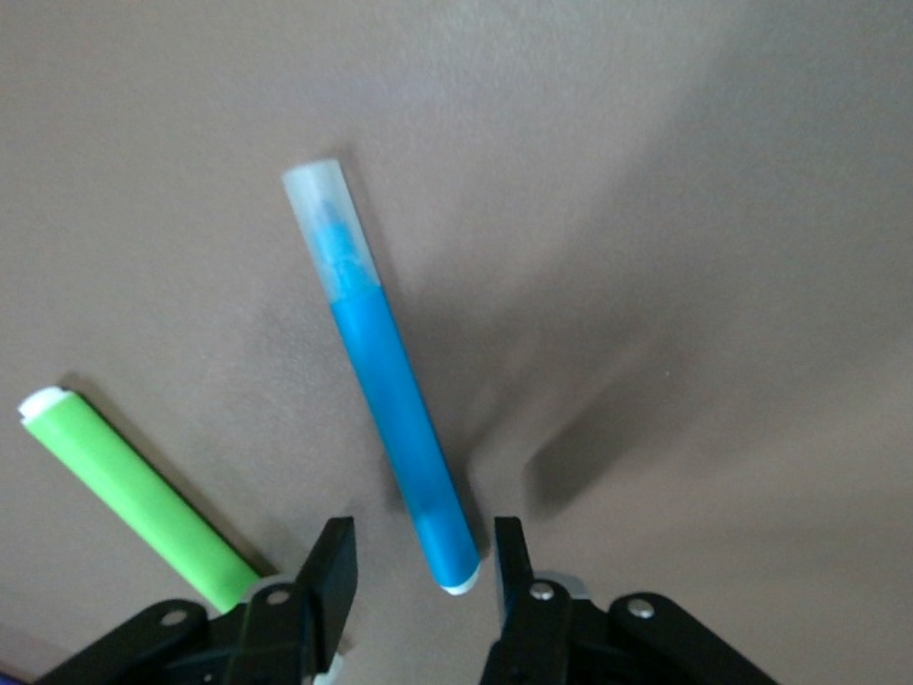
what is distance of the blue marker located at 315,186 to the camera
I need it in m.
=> approx. 0.140 metres
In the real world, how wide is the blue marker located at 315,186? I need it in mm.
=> approx. 14 millimetres
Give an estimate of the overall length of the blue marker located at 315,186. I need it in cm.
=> approx. 13.1 centimetres
